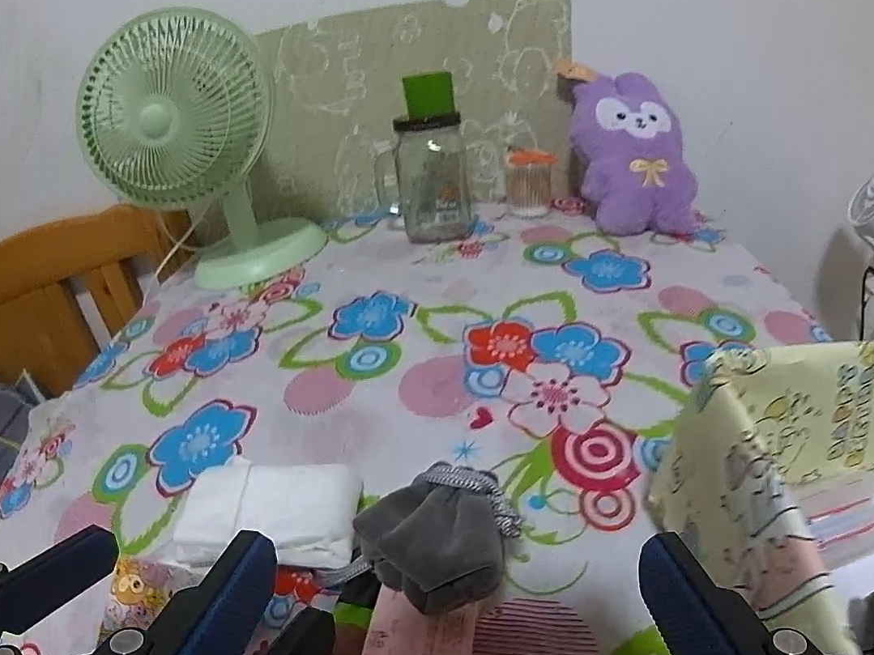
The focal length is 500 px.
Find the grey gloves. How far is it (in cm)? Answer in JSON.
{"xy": [437, 536], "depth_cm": 16.5}
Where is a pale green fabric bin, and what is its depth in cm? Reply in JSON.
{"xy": [867, 414], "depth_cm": 18.1}
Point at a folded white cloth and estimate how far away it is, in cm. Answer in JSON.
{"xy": [275, 516], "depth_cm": 21.5}
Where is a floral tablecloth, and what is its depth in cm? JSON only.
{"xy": [429, 365], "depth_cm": 35.5}
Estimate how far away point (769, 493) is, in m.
0.12
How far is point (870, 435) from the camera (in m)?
0.19
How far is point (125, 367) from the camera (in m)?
0.41
